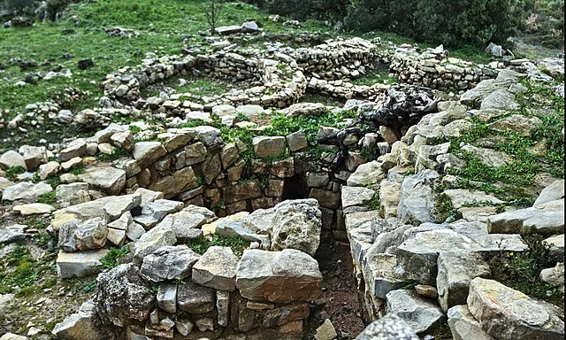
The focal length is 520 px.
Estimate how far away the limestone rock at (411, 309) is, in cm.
343.9
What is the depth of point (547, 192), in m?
3.92
